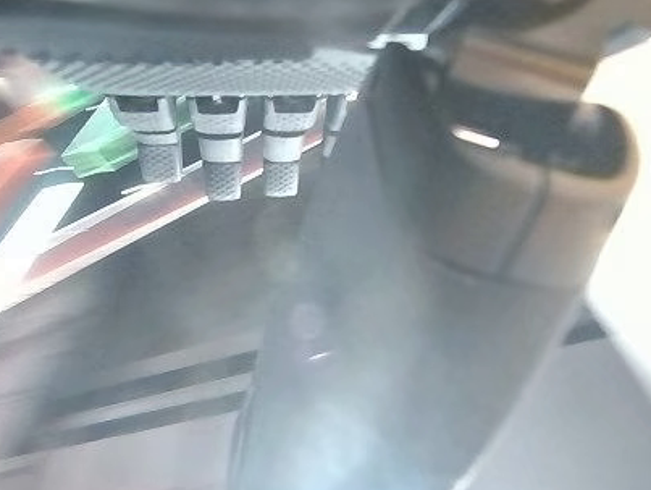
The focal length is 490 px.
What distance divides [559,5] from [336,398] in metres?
0.054

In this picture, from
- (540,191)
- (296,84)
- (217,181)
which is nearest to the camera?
(540,191)

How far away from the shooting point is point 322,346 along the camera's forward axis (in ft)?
0.219

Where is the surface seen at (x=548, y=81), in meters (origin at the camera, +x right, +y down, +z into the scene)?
(0.023, -0.017, 0.054)

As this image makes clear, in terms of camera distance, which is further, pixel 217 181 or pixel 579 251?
pixel 217 181

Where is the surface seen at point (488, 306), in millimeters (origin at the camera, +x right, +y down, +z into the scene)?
(18, 7, 56)

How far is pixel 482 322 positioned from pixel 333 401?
2.4cm

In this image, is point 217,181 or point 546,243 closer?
point 546,243

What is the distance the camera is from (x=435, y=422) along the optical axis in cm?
6.5

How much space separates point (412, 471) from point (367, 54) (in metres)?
0.057

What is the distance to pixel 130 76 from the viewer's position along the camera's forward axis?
0.069m

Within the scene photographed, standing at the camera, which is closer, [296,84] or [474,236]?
[474,236]

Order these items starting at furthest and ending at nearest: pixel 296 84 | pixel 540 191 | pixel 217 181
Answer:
1. pixel 217 181
2. pixel 296 84
3. pixel 540 191

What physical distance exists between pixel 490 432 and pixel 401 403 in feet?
0.038

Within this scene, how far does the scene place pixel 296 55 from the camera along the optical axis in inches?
2.36

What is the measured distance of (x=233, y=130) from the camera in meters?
0.153

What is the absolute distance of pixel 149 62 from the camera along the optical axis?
0.062 metres

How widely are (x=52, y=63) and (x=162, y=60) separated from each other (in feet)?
0.051

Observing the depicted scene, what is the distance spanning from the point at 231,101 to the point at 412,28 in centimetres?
8.9

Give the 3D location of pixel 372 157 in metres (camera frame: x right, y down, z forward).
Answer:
(0.005, -0.010, 0.058)

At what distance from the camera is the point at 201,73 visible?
2.80 inches

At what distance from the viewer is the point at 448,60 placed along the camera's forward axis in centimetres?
5.3

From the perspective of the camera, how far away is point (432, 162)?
52 millimetres
